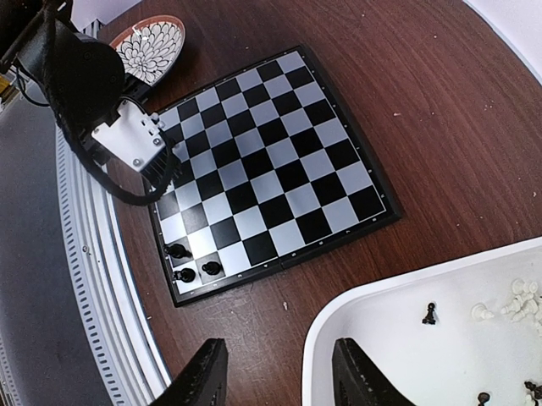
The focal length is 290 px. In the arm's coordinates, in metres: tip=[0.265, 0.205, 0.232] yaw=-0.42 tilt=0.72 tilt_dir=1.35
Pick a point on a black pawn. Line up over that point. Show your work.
Black pawn: at (429, 319)
Going straight down, the gripper lands at: (313, 305)
Error right in the picture ≈ 0.129 m
Error up in the picture ≈ -0.024 m
Picture right, in the arm's axes = (cos(yaw), sin(yaw)) = (cos(-0.42), sin(-0.42)) = (0.913, -0.408)
Picture up, in the arm's axes = (-sin(yaw), cos(yaw)) = (0.408, 0.913)
Move = error right × picture right + error up × picture up = 0.129 × (0.913, -0.408) + (-0.024) × (0.408, 0.913) = (0.108, -0.075) m
Target = tip + move = (0.265, 0.205) + (0.108, -0.075) = (0.373, 0.130) m
Length of the move = √(0.108² + (-0.075)²) = 0.131 m
Lined up already (within 0.02 m)? 0.131 ≥ 0.02, so no
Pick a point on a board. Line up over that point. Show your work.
Board: at (283, 183)
Going straight down, the gripper lands at: (313, 305)
Error right in the picture ≈ -0.029 m
Error up in the picture ≈ 0.137 m
Picture right, in the arm's axes = (cos(yaw), sin(yaw)) = (cos(-0.42), sin(-0.42)) = (0.913, -0.408)
Picture up, in the arm's axes = (-sin(yaw), cos(yaw)) = (0.408, 0.913)
Move = error right × picture right + error up × picture up = -0.029 × (0.913, -0.408) + 0.137 × (0.408, 0.913) = (0.029, 0.137) m
Target = tip + move = (0.265, 0.205) + (0.029, 0.137) = (0.294, 0.342) m
Length of the move = √(0.029² + 0.137²) = 0.140 m
Lined up already (within 0.02 m)? 0.140 ≥ 0.02, so no
